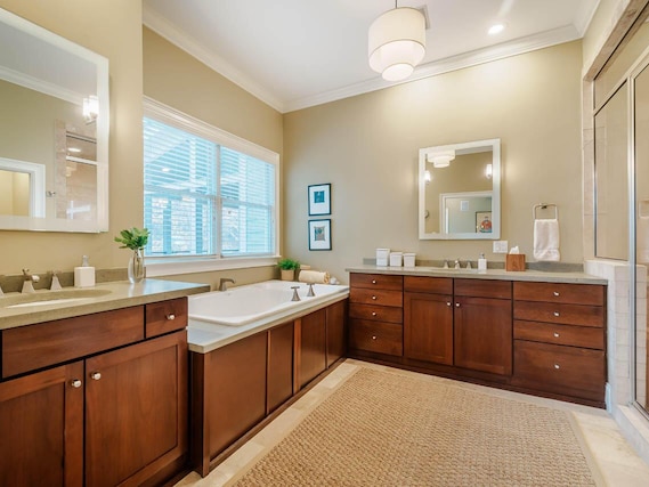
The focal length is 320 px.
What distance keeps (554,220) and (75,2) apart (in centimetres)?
371

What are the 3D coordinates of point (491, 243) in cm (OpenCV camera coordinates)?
(158, 0, 309)

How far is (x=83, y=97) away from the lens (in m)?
1.70

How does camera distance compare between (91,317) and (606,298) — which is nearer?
(91,317)

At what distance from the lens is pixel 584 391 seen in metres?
2.35

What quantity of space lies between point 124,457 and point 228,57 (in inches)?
126

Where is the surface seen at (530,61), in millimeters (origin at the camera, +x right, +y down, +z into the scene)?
(1842, -1634, 2917)

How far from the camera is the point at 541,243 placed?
2.85 m

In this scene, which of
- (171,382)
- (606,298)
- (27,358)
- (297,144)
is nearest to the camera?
(27,358)

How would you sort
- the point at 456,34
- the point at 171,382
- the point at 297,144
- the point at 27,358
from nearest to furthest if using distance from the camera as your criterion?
the point at 27,358 < the point at 171,382 < the point at 456,34 < the point at 297,144

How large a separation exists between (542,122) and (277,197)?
2808mm

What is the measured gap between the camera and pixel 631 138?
2.12m

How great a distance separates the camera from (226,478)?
154 cm

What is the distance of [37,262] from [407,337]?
107 inches

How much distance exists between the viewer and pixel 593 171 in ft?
8.88

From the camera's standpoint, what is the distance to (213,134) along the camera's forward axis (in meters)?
3.05

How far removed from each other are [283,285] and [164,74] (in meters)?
2.26

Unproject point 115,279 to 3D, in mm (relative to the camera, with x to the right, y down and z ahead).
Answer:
(-1240, 217, 1815)

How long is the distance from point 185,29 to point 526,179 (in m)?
3.26

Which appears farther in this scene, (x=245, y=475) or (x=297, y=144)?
(x=297, y=144)

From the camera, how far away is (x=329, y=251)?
3.82 m

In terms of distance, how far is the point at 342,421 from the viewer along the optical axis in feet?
6.78

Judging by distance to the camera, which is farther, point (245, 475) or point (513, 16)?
point (513, 16)
